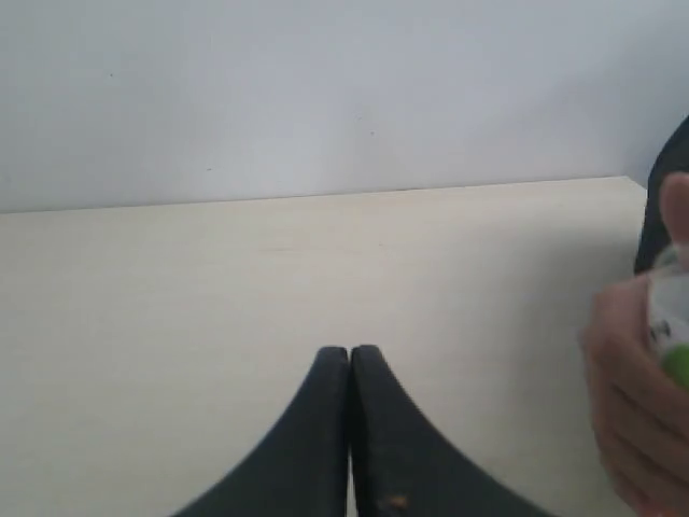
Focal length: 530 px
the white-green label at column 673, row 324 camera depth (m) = 0.198
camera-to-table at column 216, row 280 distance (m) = 0.508
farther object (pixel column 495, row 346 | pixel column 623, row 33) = pixel column 623, row 33
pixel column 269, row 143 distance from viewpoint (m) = 0.660
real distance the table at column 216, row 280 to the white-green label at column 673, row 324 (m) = 0.394
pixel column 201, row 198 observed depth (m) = 0.692
